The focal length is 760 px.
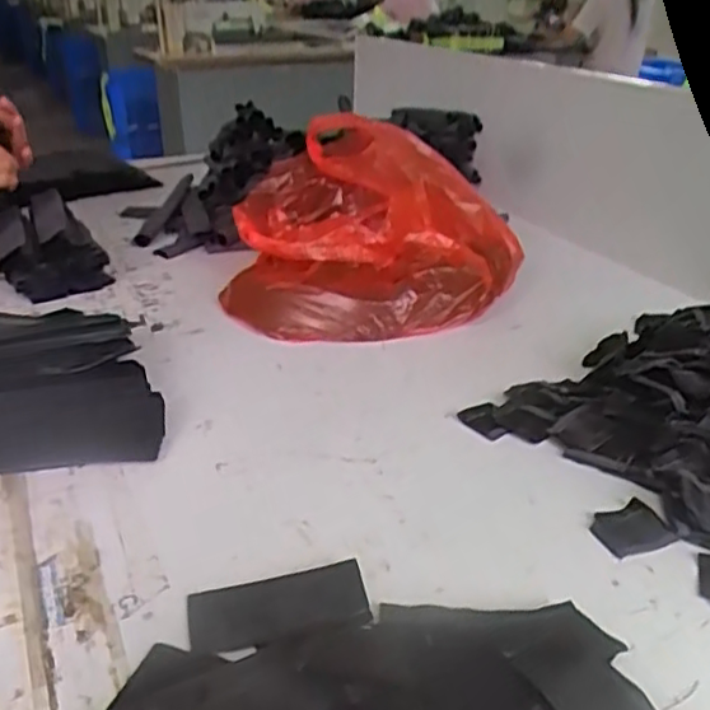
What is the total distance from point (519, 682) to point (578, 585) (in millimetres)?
145

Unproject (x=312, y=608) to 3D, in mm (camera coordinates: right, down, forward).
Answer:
(-27, 164, 490)

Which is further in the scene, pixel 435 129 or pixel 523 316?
pixel 435 129

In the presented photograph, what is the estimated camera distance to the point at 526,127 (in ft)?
4.47

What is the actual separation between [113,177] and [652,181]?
3.307 feet

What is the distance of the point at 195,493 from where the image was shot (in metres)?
0.62

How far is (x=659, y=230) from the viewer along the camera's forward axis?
1423mm

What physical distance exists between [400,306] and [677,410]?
33.6cm

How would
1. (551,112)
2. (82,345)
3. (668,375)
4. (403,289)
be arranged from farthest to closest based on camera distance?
(551,112) > (403,289) > (82,345) > (668,375)

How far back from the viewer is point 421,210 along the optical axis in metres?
0.94

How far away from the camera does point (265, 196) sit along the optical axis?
3.473ft

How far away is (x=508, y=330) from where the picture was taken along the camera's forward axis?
878 millimetres

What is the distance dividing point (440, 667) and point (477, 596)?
0.12 meters

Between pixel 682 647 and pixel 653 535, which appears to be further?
pixel 653 535

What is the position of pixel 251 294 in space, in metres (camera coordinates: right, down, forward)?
(-0.126, -0.073, 0.924)

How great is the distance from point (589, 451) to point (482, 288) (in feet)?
0.98

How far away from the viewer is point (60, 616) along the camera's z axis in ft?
1.65

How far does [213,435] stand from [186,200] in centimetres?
64.5

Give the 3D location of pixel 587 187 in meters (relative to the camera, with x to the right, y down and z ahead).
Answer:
(0.435, -0.313, 1.424)

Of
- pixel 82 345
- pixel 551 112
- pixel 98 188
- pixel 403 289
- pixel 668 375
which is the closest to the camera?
pixel 668 375

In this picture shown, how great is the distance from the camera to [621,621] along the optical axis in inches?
19.61

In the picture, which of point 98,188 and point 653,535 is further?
point 98,188

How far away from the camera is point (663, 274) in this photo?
1465 millimetres
